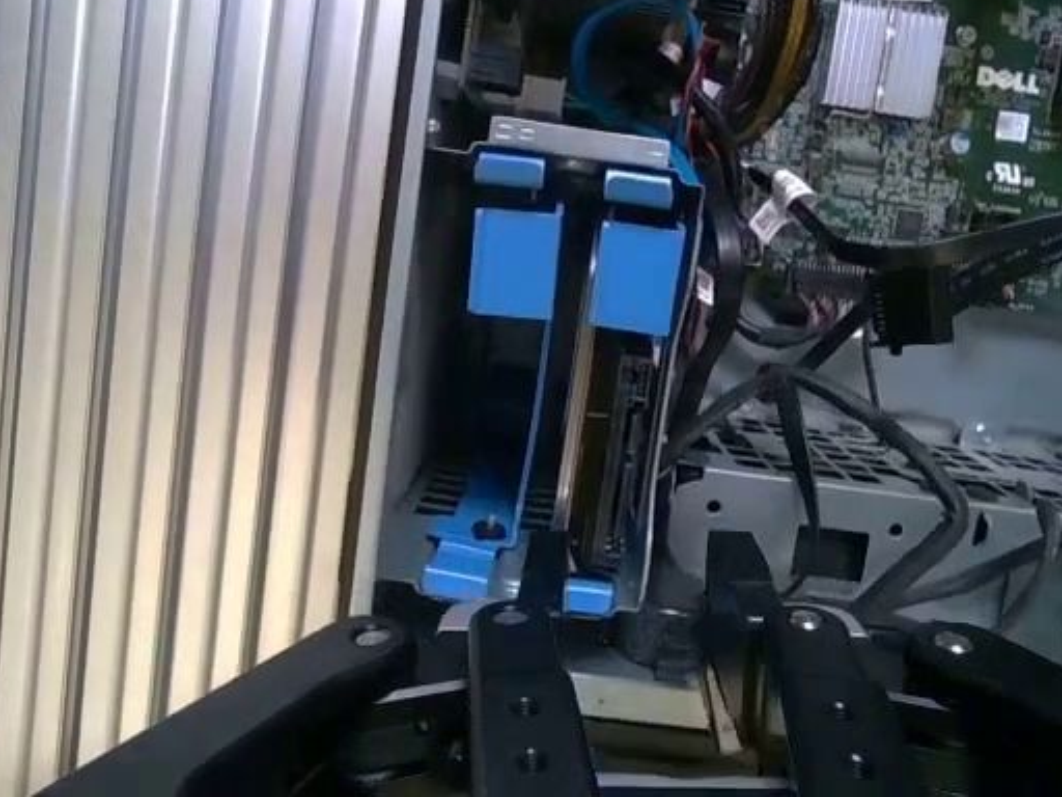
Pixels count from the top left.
How far back from the lens is the small dark connector at column 913, row 297? Tell me briefly.
The camera is 144 millimetres from the small dark connector at column 913, row 297.
Grasp planning: width of the small dark connector at column 913, row 297? Tell me briefly.
Roughly 13 millimetres.
